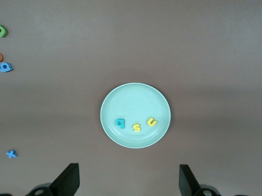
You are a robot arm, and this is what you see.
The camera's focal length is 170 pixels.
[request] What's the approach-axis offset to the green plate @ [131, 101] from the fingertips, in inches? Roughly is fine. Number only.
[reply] 13
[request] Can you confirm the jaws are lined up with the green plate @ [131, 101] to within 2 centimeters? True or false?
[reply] false
